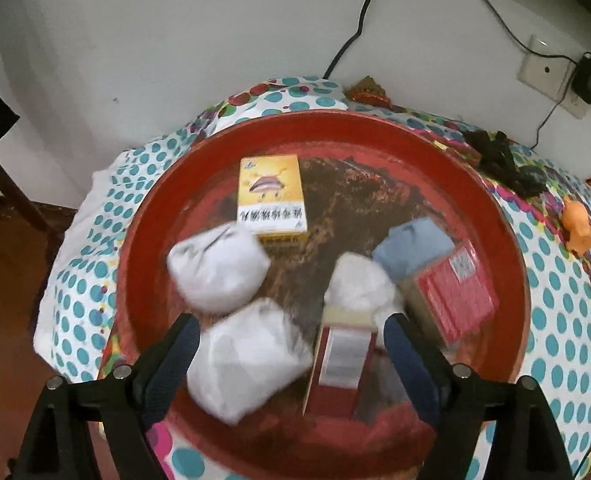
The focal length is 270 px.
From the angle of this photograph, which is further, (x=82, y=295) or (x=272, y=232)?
(x=82, y=295)

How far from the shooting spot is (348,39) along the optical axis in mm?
286

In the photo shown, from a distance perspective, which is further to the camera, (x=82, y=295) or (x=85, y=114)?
(x=85, y=114)

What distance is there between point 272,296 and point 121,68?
1.707 ft

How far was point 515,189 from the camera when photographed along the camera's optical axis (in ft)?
0.835

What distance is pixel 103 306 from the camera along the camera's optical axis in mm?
288

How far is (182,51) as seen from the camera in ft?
1.084

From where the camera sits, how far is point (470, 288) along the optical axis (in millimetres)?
119

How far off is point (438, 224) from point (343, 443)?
20.2cm

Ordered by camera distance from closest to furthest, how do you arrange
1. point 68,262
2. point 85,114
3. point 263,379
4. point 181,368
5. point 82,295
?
point 181,368 → point 263,379 → point 82,295 → point 68,262 → point 85,114

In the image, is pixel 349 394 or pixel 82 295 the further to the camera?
pixel 82 295

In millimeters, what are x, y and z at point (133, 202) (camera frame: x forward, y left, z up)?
(434, 305, 72)

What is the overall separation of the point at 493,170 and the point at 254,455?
1.234ft

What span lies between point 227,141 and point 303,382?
22.2cm

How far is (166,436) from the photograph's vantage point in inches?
5.14

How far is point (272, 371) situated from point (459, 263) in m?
0.111

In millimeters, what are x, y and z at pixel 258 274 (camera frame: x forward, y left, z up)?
(160, 23, -21)

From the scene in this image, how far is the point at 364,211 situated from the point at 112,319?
0.341 m

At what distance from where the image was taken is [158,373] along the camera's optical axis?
0.225 ft

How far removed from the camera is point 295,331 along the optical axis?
0.127m

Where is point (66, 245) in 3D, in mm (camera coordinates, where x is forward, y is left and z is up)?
(381, 451, -9)

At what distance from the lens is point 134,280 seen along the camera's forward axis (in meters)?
0.165

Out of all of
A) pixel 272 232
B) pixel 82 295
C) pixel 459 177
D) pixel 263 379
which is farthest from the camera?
pixel 82 295
